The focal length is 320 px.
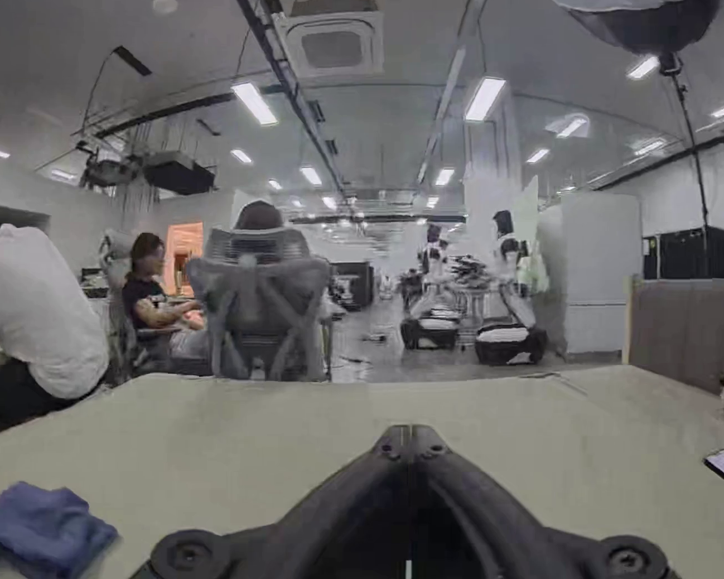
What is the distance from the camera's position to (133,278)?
1.49m

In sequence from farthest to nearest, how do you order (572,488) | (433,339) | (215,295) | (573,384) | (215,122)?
(215,122), (433,339), (215,295), (573,384), (572,488)

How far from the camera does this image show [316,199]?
8.06 metres

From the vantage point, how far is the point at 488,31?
370.5cm

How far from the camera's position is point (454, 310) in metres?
3.95

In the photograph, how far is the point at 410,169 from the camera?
792.7 cm

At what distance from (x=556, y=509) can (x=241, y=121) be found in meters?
7.91

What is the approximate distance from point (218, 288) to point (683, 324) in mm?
1553

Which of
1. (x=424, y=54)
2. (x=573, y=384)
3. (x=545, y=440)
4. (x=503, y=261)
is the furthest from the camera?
(x=424, y=54)

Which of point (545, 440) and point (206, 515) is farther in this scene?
point (545, 440)

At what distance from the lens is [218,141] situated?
6.81 m

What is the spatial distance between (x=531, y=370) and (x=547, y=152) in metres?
6.03

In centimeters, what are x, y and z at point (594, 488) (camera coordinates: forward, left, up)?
(34.7, -36.0, -32.6)

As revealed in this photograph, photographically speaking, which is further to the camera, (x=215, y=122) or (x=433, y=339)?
(x=215, y=122)

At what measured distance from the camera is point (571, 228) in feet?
8.66

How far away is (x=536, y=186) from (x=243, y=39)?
469.4 cm

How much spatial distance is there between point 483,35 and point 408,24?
125.4 cm

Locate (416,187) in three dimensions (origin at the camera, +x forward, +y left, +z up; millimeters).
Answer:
(8015, -1383, 2711)

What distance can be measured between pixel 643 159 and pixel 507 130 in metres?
3.77

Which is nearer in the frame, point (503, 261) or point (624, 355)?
point (624, 355)

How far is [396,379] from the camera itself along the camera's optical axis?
264.0 cm

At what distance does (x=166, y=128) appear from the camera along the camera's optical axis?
6079mm

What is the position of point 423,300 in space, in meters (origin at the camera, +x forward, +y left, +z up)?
(3.805, -0.739, -0.132)
